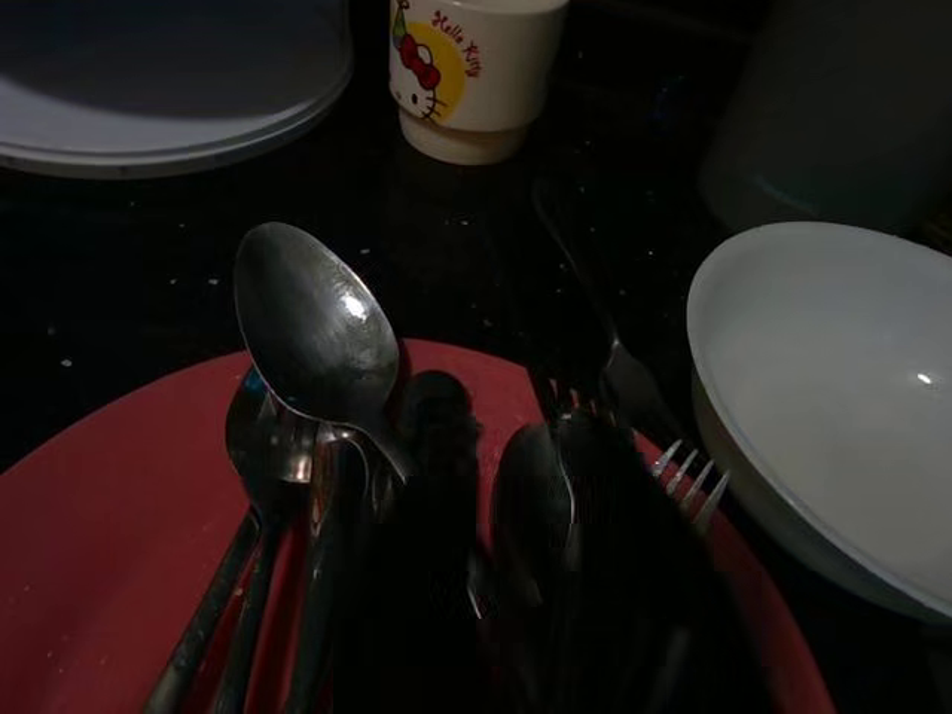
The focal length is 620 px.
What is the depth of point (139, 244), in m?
0.25
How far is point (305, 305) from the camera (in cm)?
18.9
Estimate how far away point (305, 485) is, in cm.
15.8
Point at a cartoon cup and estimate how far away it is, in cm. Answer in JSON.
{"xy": [469, 67], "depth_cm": 28.3}
